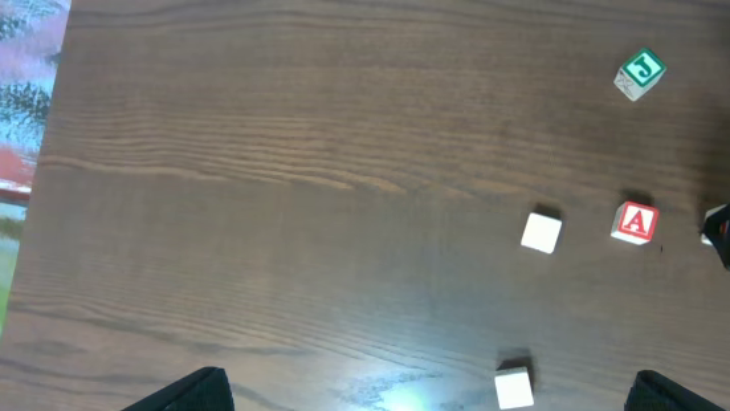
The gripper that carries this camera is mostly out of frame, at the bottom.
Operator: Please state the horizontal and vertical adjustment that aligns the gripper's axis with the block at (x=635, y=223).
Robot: Right: 190 millimeters, down: 85 millimeters
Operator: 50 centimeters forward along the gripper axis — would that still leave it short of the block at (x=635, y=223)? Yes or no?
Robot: No
